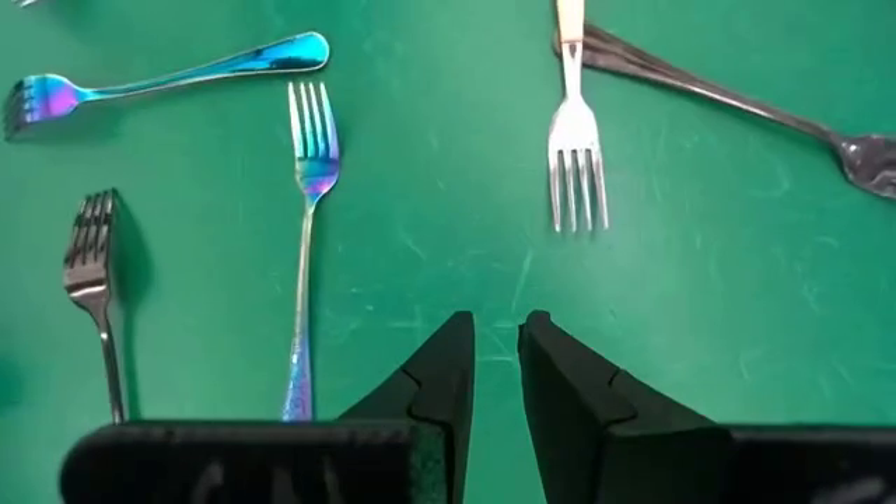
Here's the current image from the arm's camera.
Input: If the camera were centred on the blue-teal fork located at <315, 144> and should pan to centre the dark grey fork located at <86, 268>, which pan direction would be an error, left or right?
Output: Right
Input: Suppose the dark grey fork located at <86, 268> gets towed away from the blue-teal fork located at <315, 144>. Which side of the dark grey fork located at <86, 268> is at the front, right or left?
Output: Left
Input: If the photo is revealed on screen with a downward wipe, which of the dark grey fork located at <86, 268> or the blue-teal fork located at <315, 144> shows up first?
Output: The blue-teal fork
